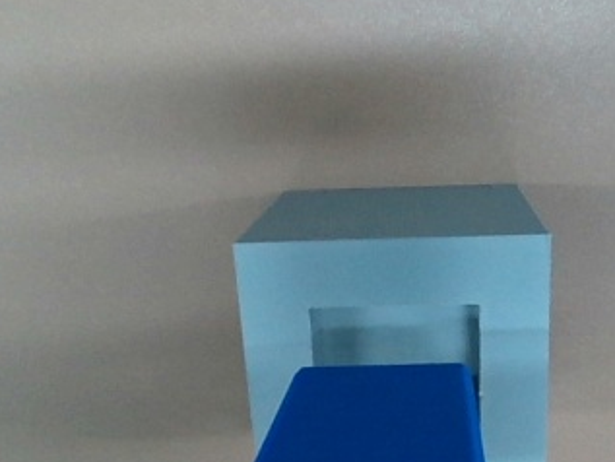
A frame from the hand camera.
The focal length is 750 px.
From the lens, pixel (119, 247) is about 0.31 meters away.
Checking pixel (460, 119) against pixel (6, 276), the farther from the camera turns out to be pixel (6, 276).
The Euclidean distance from pixel (119, 247) to pixel (460, 119) measures 0.14 meters.
Pixel (14, 148) and pixel (297, 72) are 0.11 meters apart.
The z-distance from the camera to pixel (297, 72) is 0.28 meters.
In the real scene, pixel (160, 389) and pixel (6, 276) are separated by 0.08 meters, point to point.
Pixel (160, 389) appears at a camera distance of 0.32 meters.
Pixel (14, 148) is at a depth of 0.31 meters.
